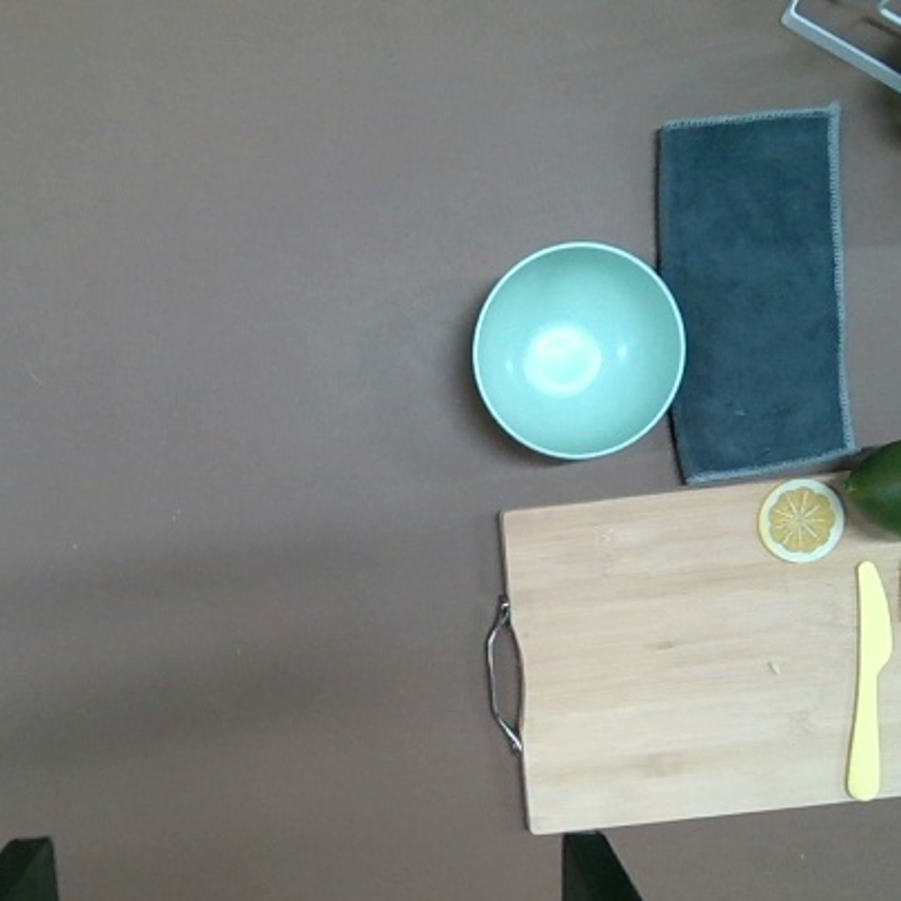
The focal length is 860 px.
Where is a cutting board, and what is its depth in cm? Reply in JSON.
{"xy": [686, 655], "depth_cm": 60.2}
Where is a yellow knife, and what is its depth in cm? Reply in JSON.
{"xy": [875, 615], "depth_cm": 59.7}
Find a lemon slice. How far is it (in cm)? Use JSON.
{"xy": [800, 515], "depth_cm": 58.8}
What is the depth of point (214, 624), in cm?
61.1
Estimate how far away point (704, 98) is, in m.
0.57
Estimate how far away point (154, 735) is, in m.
0.62
